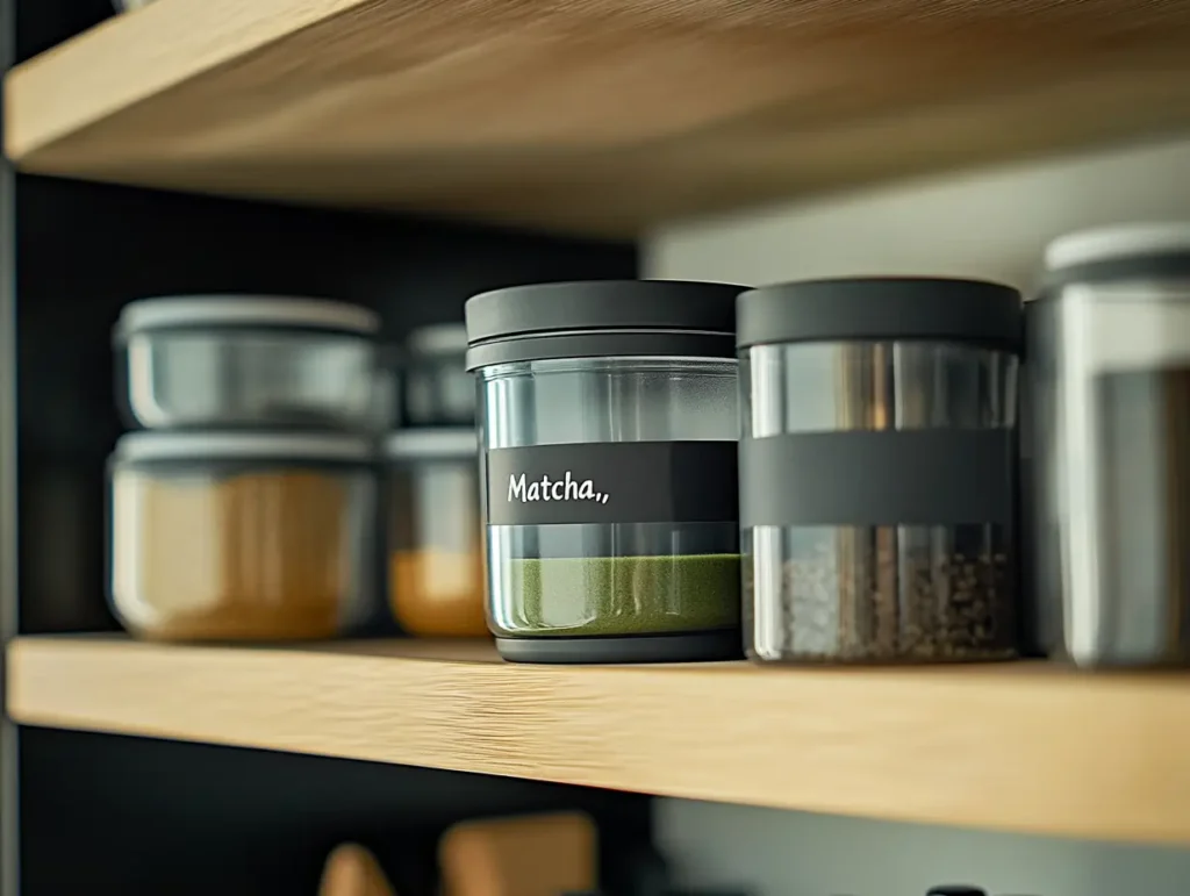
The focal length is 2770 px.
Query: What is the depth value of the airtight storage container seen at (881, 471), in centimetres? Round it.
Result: about 92 cm
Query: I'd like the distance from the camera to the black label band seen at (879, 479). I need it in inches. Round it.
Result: about 36 in
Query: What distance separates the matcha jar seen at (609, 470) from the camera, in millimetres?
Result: about 1004 mm
